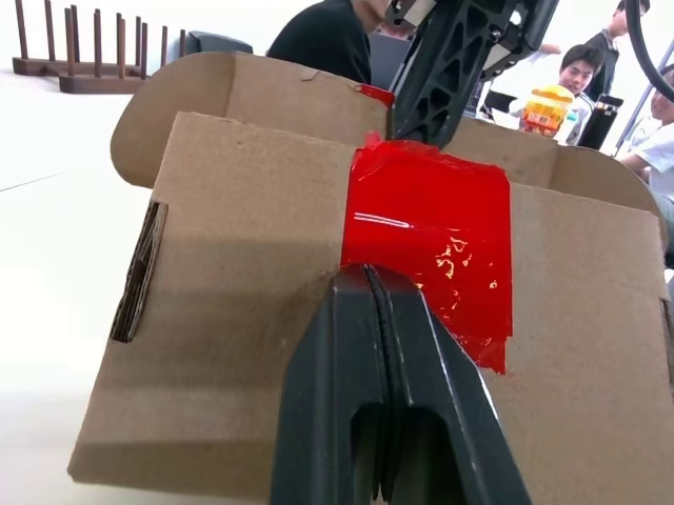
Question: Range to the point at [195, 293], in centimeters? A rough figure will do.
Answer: Estimated at 9 centimeters.

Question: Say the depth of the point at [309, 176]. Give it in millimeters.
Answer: Depth: 106 millimeters.

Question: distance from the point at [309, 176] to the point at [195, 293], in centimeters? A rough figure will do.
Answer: approx 4 centimeters

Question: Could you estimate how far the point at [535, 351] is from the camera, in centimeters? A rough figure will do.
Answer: The camera is 10 centimeters from the point at [535, 351].

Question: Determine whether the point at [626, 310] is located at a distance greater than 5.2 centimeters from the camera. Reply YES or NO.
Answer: YES

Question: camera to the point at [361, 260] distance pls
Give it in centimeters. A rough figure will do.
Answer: About 10 centimeters from the camera.

